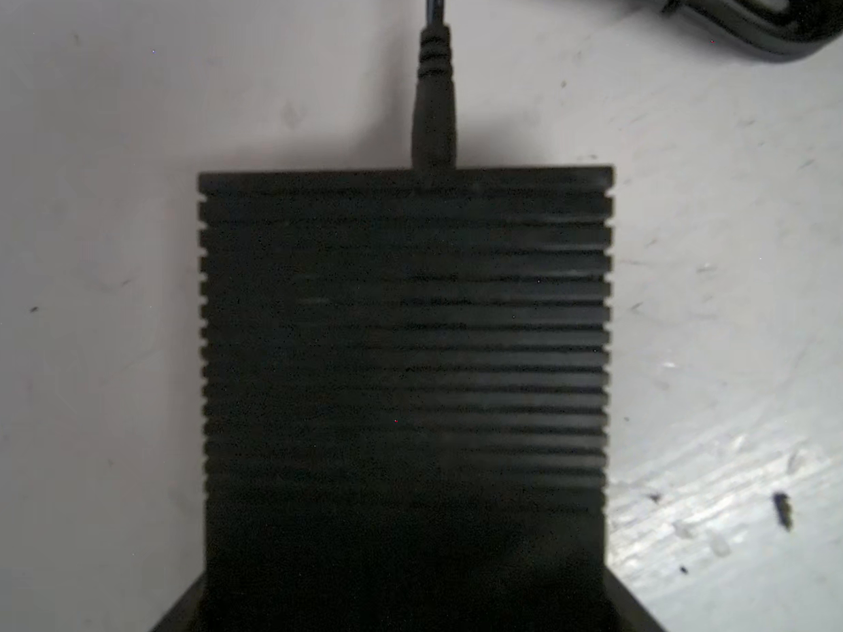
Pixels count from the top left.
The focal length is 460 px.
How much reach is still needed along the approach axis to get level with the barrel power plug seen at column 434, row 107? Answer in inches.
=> ~1.0 in
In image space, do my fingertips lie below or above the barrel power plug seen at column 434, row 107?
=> below
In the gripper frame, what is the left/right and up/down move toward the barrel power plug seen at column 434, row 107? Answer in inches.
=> right: 0.3 in, up: 3.2 in
